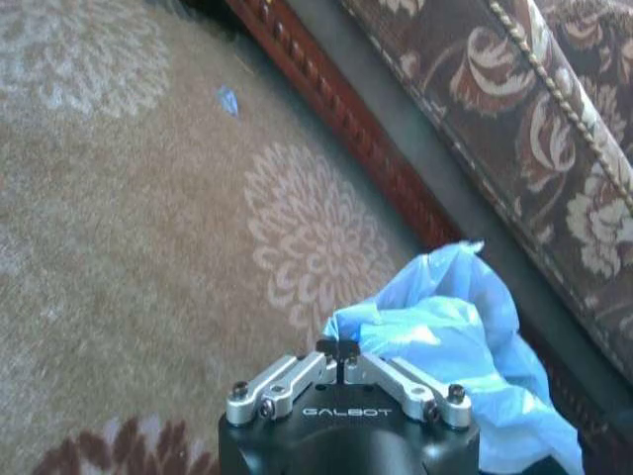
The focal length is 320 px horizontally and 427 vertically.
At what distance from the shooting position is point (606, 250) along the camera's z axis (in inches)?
26.42

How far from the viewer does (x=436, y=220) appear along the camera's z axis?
0.79 m

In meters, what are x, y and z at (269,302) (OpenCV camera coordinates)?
(-0.082, 0.072, 0.509)

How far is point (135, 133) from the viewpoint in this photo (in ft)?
1.56

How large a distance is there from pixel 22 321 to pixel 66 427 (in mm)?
86

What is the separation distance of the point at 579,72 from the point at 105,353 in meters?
1.39

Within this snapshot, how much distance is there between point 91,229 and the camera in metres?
0.38

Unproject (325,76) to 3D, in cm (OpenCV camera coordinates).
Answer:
(1.0, -26.3, 68.7)

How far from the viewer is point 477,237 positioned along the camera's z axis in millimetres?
805

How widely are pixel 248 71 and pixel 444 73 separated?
0.44 m

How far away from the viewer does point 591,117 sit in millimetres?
610

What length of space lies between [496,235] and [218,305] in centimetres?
67.1

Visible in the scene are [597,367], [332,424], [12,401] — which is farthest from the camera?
[597,367]

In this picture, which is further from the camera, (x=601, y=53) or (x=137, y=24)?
(x=601, y=53)

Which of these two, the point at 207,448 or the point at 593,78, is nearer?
the point at 207,448

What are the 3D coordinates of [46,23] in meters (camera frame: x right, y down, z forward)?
(-0.385, -0.229, 0.450)

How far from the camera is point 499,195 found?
65.2 centimetres

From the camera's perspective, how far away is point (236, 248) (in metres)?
0.51

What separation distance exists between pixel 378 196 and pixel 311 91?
356mm

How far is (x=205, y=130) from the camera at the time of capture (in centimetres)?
57.7

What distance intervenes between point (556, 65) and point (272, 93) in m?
0.59

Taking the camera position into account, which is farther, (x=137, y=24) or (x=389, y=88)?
(x=389, y=88)

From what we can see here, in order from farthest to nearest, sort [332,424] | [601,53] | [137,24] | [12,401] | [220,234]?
[601,53]
[137,24]
[220,234]
[12,401]
[332,424]
